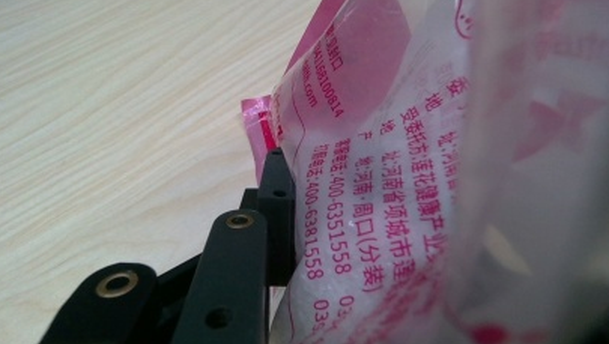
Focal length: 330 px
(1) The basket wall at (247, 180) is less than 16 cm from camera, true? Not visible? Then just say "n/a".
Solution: n/a
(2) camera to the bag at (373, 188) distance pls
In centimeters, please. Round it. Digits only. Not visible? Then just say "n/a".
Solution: 8
